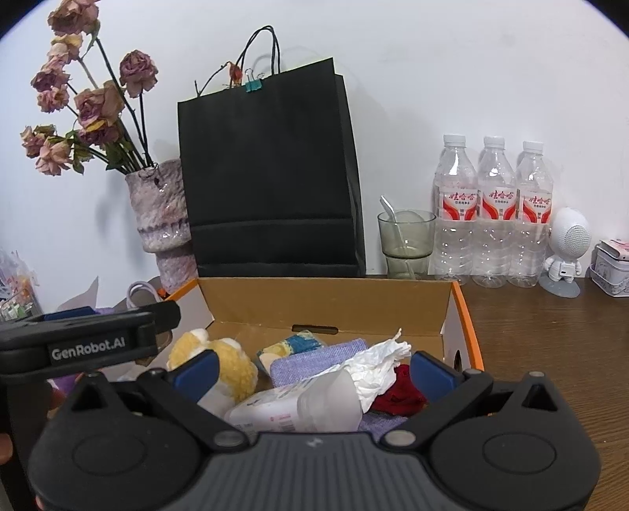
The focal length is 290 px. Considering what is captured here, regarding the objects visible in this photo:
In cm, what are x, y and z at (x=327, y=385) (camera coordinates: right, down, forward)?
(0.7, 6.5, 17.9)

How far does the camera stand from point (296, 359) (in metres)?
0.28

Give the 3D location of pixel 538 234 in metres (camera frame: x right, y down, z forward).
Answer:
(0.333, -0.074, 0.341)

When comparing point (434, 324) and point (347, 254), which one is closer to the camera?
point (434, 324)

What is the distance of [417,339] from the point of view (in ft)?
1.05

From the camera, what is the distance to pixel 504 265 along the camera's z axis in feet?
1.28

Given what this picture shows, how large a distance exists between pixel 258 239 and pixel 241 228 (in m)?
0.03

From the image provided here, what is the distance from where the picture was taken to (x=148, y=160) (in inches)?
15.32

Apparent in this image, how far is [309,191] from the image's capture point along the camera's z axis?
35.1cm

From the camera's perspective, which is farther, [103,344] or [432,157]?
[432,157]

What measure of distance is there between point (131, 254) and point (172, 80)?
17.71 inches

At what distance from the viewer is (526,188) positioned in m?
0.32

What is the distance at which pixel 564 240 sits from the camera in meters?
0.32

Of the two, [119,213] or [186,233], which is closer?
[186,233]

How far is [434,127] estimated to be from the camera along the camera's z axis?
1.209 ft

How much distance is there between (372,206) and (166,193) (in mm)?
338

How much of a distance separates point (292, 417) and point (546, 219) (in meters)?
0.43

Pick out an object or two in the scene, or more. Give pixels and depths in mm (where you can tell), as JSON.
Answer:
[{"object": "glass", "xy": [406, 243]}, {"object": "tin", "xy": [613, 267]}, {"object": "white figurine", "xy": [565, 251], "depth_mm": 326}, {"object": "orange-edged cardboard box", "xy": [326, 301], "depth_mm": 340}, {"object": "purple cloth", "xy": [315, 360], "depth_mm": 276}, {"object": "yellow plush toy", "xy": [232, 363], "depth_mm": 226}]
